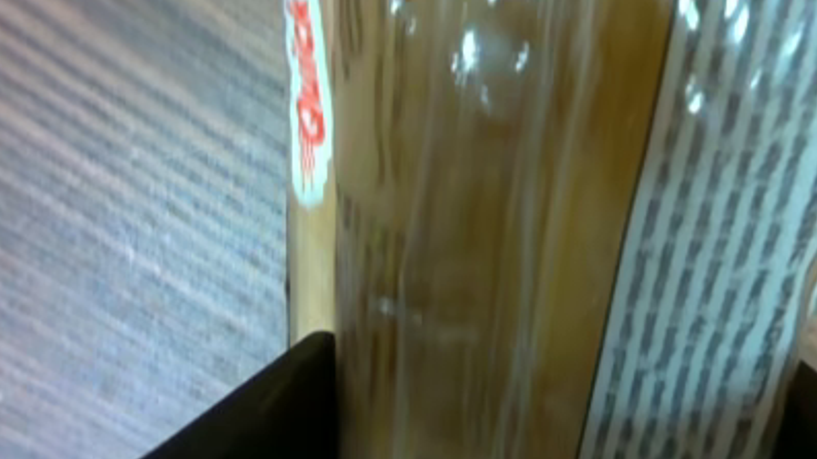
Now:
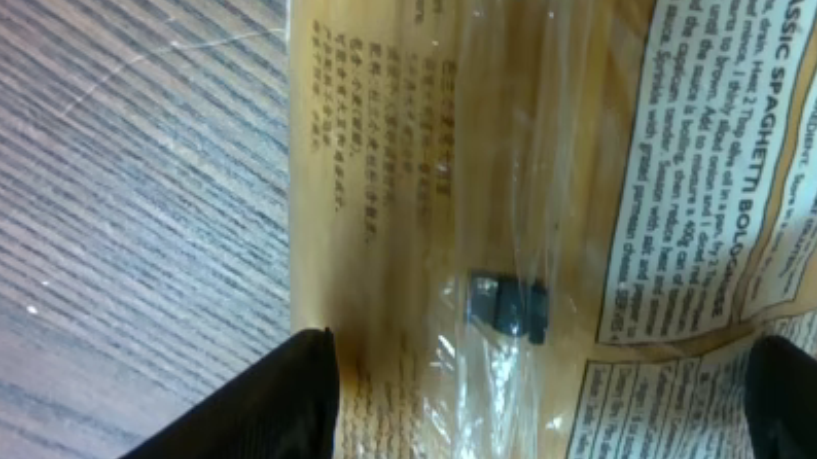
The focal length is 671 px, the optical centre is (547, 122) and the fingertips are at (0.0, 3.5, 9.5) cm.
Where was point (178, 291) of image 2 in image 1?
[138, 403]
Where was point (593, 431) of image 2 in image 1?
out of view
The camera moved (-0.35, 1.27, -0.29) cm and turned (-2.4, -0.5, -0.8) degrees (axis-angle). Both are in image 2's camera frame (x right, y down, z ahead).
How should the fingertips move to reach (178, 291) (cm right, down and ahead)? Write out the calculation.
Match in image 1: (138, 403)
Lens distortion: small
With the camera's turn undone = (138, 403) rotated by (2.4, 0.5, 0.8) degrees = (149, 364)
Disparity in y = 364 - 291 = 73 px
Pixels from centre = 364 - 122 = 242 px
Depth = (focal length · move down - pixels from centre · move ahead) / disparity = (671 · 1.27 - 242 · (-0.29)) / 73 = (852.17 - (-70.18)) / 73 = 922.35 / 73 = 12.6 cm
Right of the camera = (x - centre x) · depth / focal length = (178 - 547) · 12.6 / 671 = -6.9 cm
Down from the camera = (y - centre y) · depth / focal length = (291 - 122) · 12.6 / 671 = 3.2 cm
Offset = (right, down, depth) - fingertips = (-6.9, 3.2, 12.6) - (0.0, 3.5, 9.5) = (-6.9, -0.3, 3.1) cm
If I closed now, would that point be between the fingertips? no
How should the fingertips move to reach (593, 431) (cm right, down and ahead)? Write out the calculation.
Match in image 1: out of view, so can't triangulate
Depth ≈ 9.3 cm
Right of the camera = (x - centre x) · depth / focal length = (593 - 547) · 9.3 / 671 = 0.6 cm
Down from the camera = (y - centre y) · depth / focal length = (431 - 122) · 9.3 / 671 = 4.3 cm
Offset = (right, down, depth) - fingertips = (0.6, 4.3, 9.3) - (0.0, 3.5, 9.5) = (0.6, 0.8, -0.2) cm
If I closed now, would that point be between the fingertips? yes
